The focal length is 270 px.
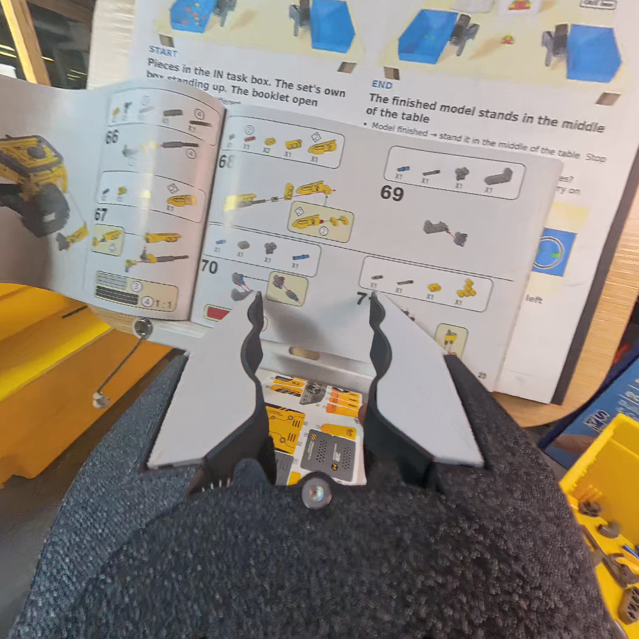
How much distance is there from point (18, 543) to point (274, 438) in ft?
0.634

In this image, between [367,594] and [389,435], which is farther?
[389,435]

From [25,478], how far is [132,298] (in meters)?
0.214

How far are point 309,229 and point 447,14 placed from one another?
126 mm

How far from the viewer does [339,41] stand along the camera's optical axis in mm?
149

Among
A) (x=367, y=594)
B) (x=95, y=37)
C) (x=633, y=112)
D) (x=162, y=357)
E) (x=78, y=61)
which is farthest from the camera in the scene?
(x=78, y=61)

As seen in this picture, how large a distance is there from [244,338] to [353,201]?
9.8cm

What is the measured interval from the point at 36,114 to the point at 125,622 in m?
0.267

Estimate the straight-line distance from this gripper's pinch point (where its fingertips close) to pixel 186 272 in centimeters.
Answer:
8.3

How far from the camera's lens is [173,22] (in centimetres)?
15.8

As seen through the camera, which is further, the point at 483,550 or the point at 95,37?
the point at 95,37

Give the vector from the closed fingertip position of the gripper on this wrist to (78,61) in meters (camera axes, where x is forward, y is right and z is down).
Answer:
(4.695, -4.366, -4.659)

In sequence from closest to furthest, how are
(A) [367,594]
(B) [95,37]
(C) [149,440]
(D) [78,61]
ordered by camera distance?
(A) [367,594] → (C) [149,440] → (B) [95,37] → (D) [78,61]

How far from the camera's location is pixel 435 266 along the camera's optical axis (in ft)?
0.449

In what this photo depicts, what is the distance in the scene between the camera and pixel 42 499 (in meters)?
0.217

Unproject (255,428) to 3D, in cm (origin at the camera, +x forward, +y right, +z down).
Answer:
(7.0, -1.7, 2.8)

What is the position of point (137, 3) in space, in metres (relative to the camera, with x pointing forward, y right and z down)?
(0.160, -0.109, -0.188)

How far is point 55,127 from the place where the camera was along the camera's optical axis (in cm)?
17.4

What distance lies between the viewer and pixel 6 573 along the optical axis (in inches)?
7.11

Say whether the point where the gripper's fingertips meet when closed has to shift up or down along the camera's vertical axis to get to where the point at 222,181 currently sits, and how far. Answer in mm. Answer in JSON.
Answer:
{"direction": "up", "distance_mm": 67}

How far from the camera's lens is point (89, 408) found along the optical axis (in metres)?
0.262

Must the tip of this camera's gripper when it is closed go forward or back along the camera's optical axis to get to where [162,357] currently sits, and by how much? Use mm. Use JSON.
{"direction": "forward", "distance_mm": 211}

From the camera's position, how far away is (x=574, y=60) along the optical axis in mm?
123

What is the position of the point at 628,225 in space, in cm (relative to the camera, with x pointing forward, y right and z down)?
(12.3, 14.2, -4.3)

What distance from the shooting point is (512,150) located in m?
0.129

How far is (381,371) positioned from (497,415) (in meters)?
0.039

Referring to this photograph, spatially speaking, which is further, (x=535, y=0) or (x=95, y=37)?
(x=95, y=37)
